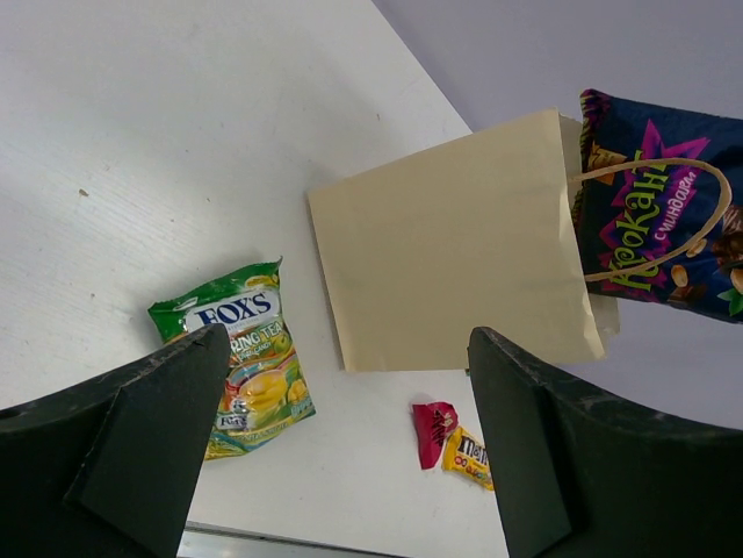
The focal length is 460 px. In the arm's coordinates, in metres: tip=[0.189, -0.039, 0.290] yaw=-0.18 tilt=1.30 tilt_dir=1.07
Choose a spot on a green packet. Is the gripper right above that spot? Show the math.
Green packet: at (267, 395)
Where the gripper would land: (70, 372)
Error right in the image ≈ 0.145 m
Error up in the image ≈ -0.013 m
Image right, in the arm's axes = (cos(yaw), sin(yaw)) = (cos(-0.18), sin(-0.18)) = (0.984, -0.179)
Image up, in the arm's axes = (-sin(yaw), cos(yaw)) = (0.179, 0.984)
Move = error right * image right + error up * image up = 0.145 * (0.984, -0.179) + (-0.013) * (0.179, 0.984) = (0.140, -0.039) m
Goal = tip + move = (0.189, -0.039) + (0.140, -0.039) = (0.329, -0.078) m
Distance to move = sqrt(0.140^2 + (-0.039)^2) = 0.145 m
Lined up (within 0.02 m)? 0.145 >= 0.02, so no
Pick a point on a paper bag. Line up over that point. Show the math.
Paper bag: at (447, 241)
Where the gripper would land: (70, 372)
Error right in the image ≈ 0.234 m
Error up in the image ≈ 0.123 m
Image right, in the arm's axes = (cos(yaw), sin(yaw)) = (cos(-0.18), sin(-0.18)) = (0.984, -0.179)
Image up, in the arm's axes = (-sin(yaw), cos(yaw)) = (0.179, 0.984)
Move = error right * image right + error up * image up = 0.234 * (0.984, -0.179) + 0.123 * (0.179, 0.984) = (0.252, 0.079) m
Goal = tip + move = (0.189, -0.039) + (0.252, 0.079) = (0.441, 0.040) m
Distance to move = sqrt(0.252^2 + 0.079^2) = 0.264 m
Lined up already (within 0.02 m)? 0.264 >= 0.02, so no
